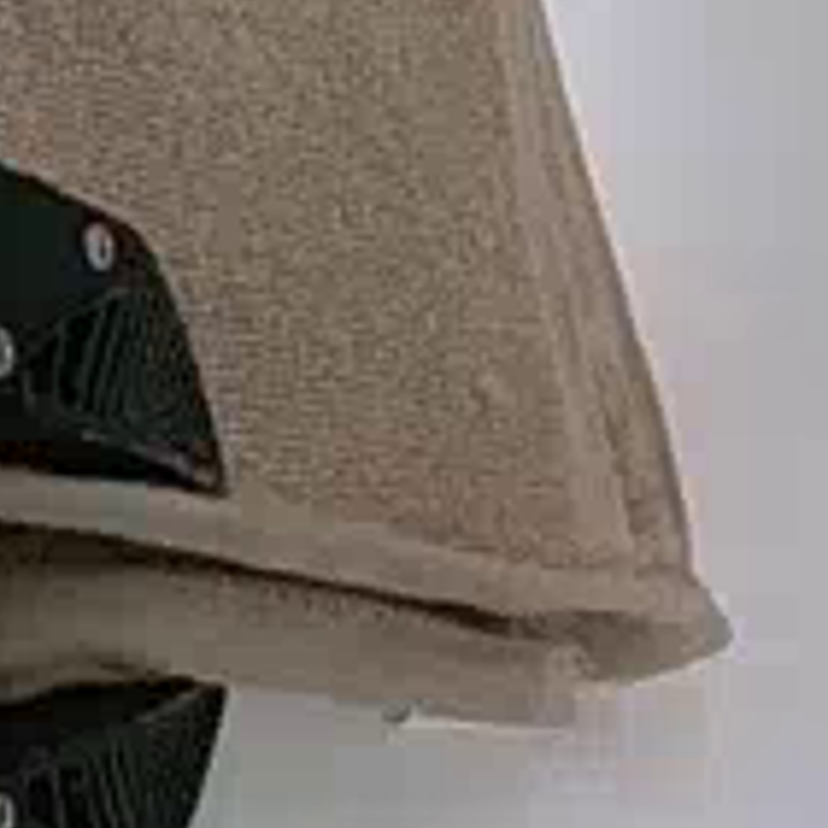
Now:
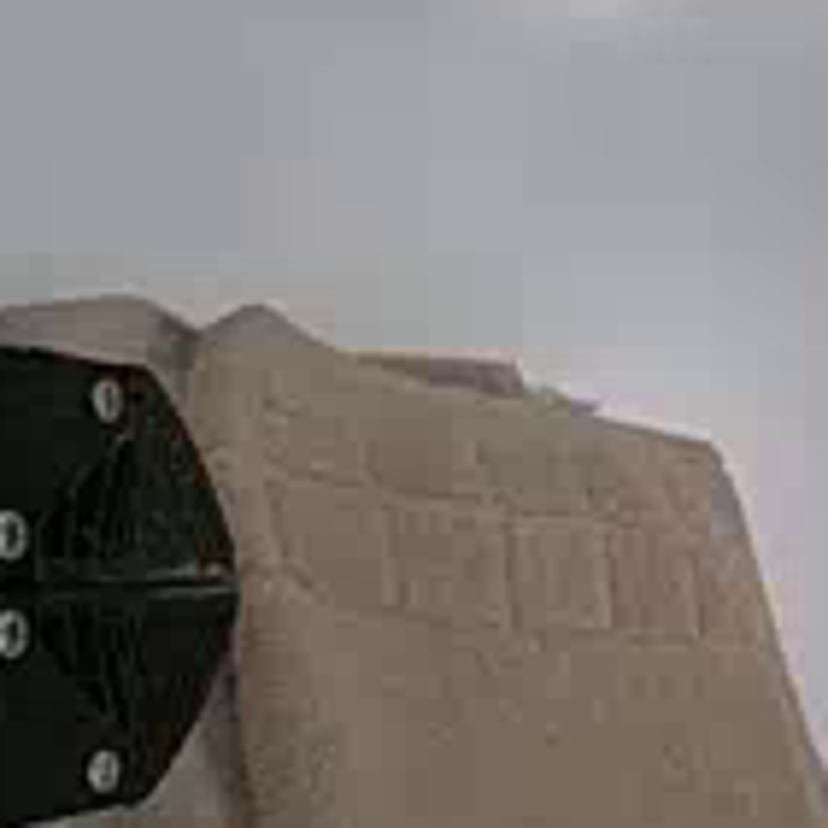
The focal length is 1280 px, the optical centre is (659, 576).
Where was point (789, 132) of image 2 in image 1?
out of view
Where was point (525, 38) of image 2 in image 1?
out of view
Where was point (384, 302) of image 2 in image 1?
out of view
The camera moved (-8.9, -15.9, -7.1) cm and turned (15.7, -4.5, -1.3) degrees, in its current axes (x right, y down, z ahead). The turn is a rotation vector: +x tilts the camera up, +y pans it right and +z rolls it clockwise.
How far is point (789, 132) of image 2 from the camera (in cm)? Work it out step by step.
Match in image 1: out of view, so can't triangulate
Estimated depth ≈ 56.9 cm
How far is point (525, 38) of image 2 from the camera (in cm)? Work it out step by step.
Match in image 1: out of view, so can't triangulate
Estimated depth ≈ 46.6 cm
